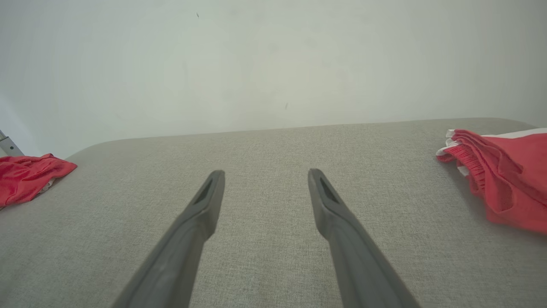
proximity winner the spot at x=454, y=25 vs the spot at x=385, y=157 = spot at x=385, y=157
proximity winner the spot at x=313, y=62 vs the spot at x=78, y=103 = spot at x=313, y=62
proximity winner the spot at x=219, y=59 vs the spot at x=219, y=123 = spot at x=219, y=59
